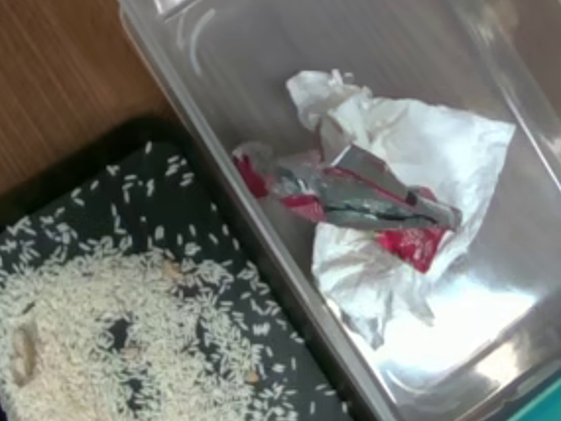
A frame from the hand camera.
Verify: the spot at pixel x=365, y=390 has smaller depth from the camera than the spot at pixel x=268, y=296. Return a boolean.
true
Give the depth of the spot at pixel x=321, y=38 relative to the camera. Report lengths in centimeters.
38.0cm
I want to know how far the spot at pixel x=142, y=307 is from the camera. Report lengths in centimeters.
36.7cm
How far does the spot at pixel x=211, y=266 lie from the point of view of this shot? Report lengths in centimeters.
37.1cm
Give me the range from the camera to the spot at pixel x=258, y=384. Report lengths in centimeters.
37.3cm
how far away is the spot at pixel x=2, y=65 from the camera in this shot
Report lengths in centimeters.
36.8cm
